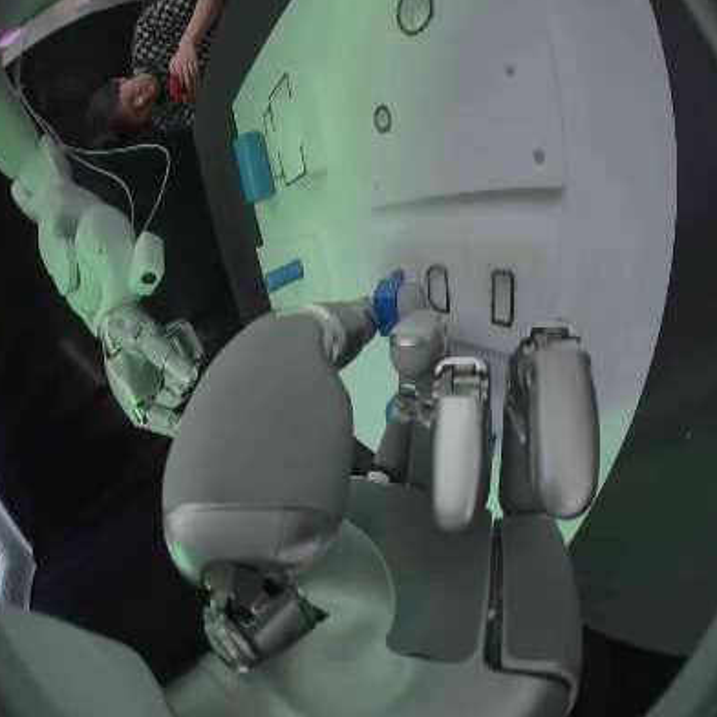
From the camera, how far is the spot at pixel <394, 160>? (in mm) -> About 120 millimetres from the camera.
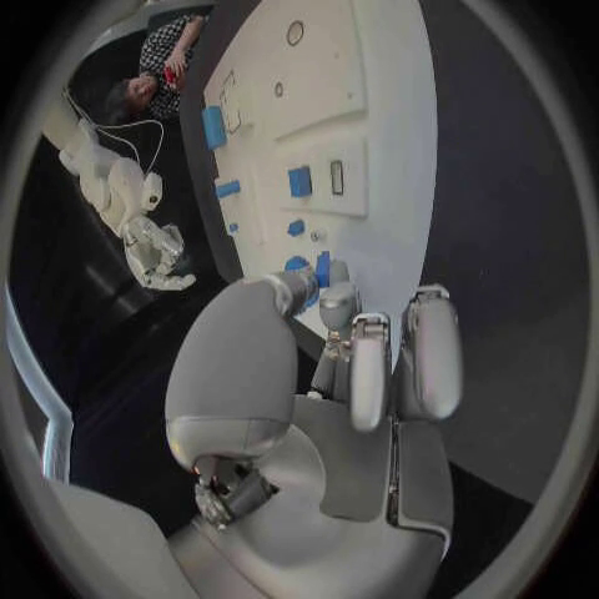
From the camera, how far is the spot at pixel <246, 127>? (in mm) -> About 175 millimetres from the camera.
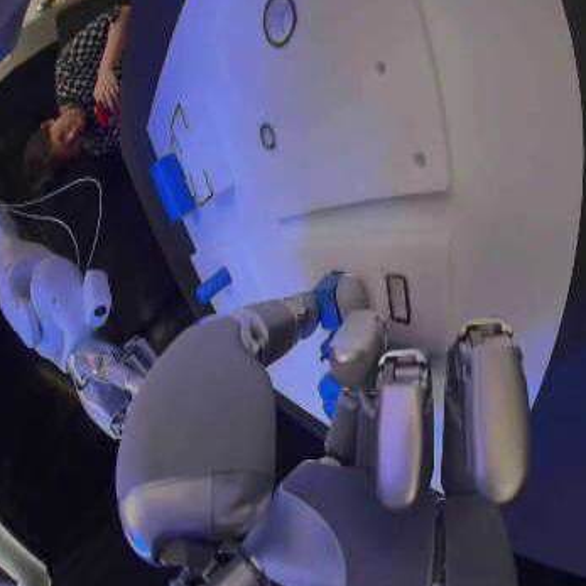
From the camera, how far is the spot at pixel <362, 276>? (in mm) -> About 120 millimetres from the camera.
